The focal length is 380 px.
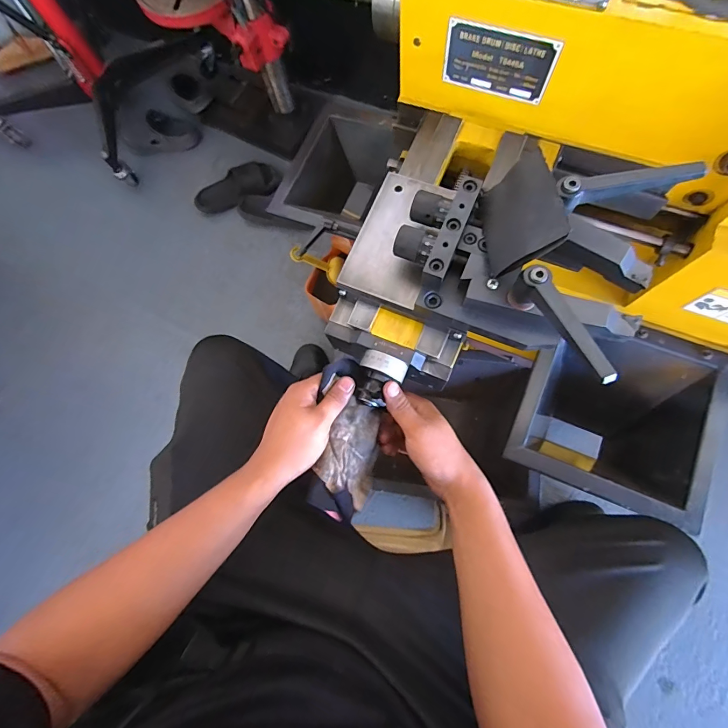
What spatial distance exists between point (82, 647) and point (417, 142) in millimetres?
601

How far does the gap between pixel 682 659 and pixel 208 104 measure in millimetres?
1956

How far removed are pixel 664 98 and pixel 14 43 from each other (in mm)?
1942

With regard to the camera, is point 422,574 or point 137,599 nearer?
point 137,599

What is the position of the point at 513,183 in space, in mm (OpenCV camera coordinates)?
(140, -170, 356)

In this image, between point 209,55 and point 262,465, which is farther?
point 209,55

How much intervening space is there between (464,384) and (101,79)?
1.452 meters

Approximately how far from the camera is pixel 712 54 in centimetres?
34.1

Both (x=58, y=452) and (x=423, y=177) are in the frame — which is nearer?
(x=423, y=177)

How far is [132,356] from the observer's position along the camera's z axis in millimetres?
1210

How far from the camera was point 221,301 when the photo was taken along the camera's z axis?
1.104 m

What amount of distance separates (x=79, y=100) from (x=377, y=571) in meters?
1.677

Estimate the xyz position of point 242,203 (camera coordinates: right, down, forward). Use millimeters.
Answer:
(-375, -499, 1177)

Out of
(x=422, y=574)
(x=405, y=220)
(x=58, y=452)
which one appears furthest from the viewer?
(x=58, y=452)

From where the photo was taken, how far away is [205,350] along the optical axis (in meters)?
0.534

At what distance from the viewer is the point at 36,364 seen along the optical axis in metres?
1.190

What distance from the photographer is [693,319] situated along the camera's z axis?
617 mm

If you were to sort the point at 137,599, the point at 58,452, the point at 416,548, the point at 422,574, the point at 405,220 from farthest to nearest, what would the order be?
the point at 58,452 > the point at 416,548 > the point at 422,574 > the point at 405,220 > the point at 137,599

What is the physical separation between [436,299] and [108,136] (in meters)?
1.341

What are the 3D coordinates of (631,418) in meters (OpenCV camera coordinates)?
(0.496, 0.100, 0.713)

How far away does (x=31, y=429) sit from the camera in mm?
1176

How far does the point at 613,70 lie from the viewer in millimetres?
385

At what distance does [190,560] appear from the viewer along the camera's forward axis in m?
0.339
